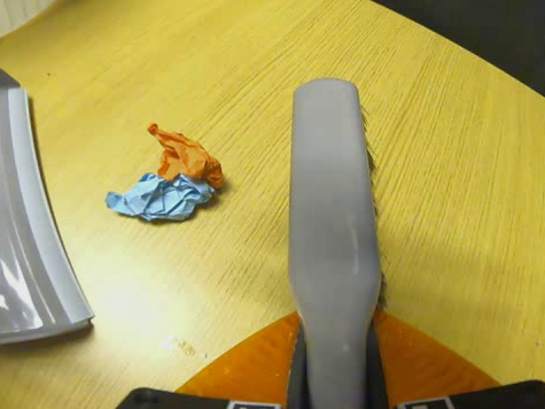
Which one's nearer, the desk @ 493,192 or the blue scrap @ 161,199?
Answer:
The blue scrap.
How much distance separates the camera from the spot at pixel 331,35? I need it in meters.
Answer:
0.316 m.
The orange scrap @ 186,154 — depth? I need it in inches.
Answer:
8.3 in.
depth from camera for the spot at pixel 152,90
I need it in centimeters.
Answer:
26.4 cm.
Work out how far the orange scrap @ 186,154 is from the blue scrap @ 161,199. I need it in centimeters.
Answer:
3.3 cm.
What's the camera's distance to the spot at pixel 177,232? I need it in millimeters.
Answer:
223 mm.
